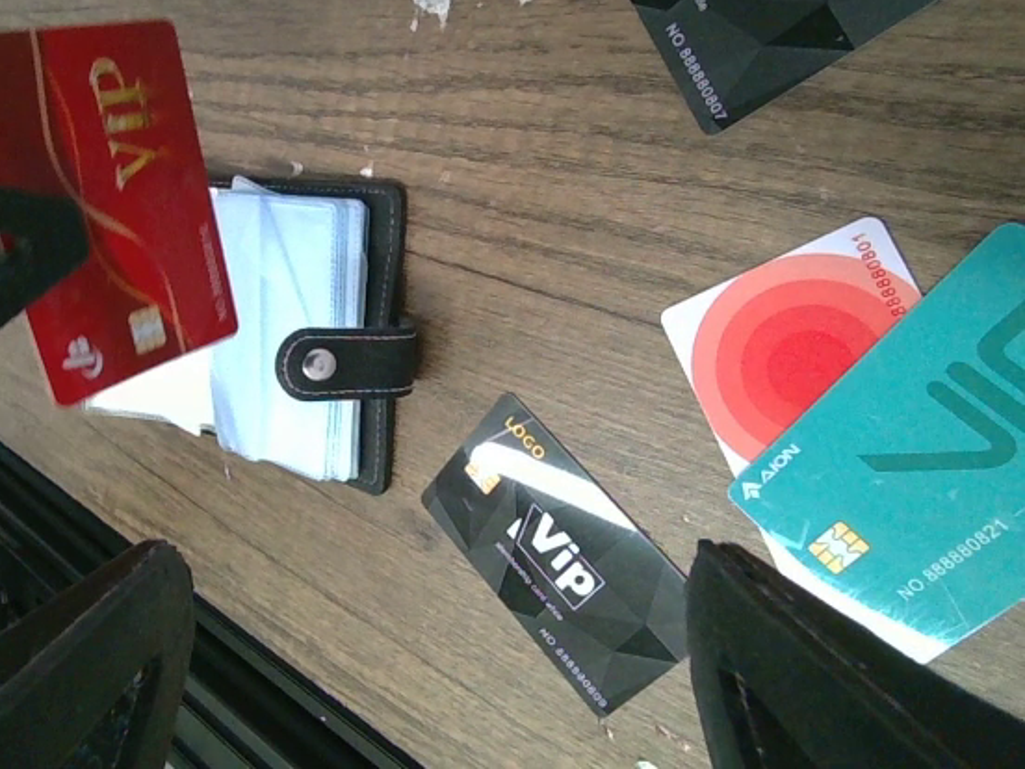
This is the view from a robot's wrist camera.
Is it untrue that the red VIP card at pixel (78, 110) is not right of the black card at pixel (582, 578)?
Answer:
no
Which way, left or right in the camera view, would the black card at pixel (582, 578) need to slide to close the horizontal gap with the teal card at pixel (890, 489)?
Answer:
right
